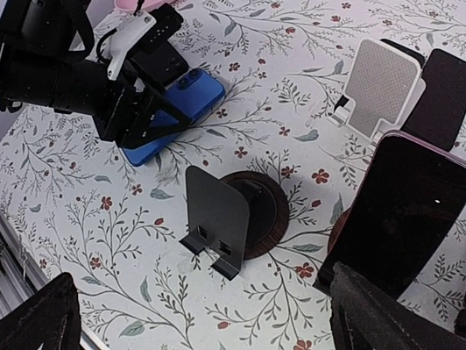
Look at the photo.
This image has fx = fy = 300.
How far is the black phone stand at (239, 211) beyond where the jaws currently end, along the gripper axis in centimetres? Return JSON.
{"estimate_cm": 11.3}

How far is the blue phone beyond where the jaws currently end, along the gripper axis in centimetres? Return JSON.
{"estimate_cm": 29.5}

Are you pointing at the blue phone closely enough that the miss is under 3 cm? Return JSON.
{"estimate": true}

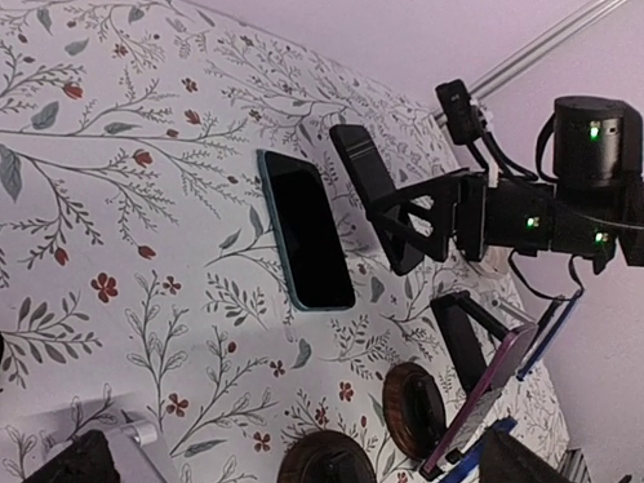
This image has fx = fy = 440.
How far is the phone at (318, 279) beyond where the jaws currently end, along the gripper axis in centimetres? Return JSON.
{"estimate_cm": 24.4}

Are you pointing at the phone at (318, 279) closely enough that the miss is under 4.7 cm? Return JSON.
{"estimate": false}

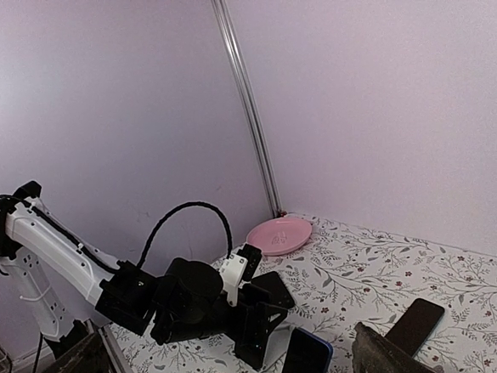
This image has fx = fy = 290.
How far is the phone at (308, 354) beyond where the jaws currently end, along the gripper axis in centimetres? Return JSON.
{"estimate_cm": 15.8}

